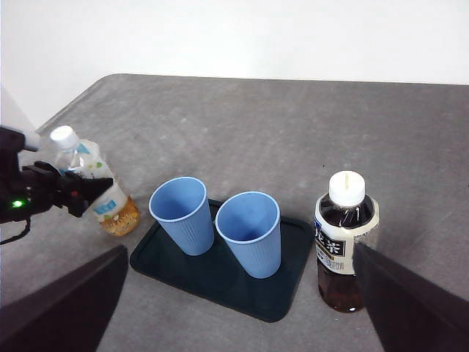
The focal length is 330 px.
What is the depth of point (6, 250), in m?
0.603
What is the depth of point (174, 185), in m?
0.492
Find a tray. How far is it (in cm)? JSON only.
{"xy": [214, 276], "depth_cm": 48.0}
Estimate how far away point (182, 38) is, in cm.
86.5
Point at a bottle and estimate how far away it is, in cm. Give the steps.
Position in the image: (116, 212)
Opposite edges: (56, 128), (132, 229)
Span in the image = √((132 - 56)² + (229 - 128)²) = 126 px
Real span ≈ 20.1 cm
Distance = focal length × real span / span in the image = 330 × 20.1 / 126 = 52.6 cm
